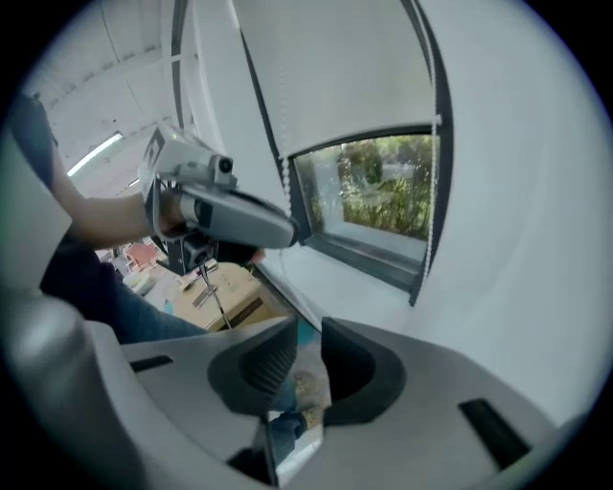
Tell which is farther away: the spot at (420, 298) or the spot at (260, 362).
the spot at (420, 298)
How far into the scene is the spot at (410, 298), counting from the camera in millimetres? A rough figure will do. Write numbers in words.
four hundred ninety-two millimetres
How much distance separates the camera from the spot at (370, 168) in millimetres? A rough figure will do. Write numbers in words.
six hundred eighteen millimetres
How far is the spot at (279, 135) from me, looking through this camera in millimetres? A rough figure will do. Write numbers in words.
six hundred forty-one millimetres
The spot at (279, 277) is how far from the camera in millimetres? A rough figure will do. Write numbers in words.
eight hundred sixty-eight millimetres
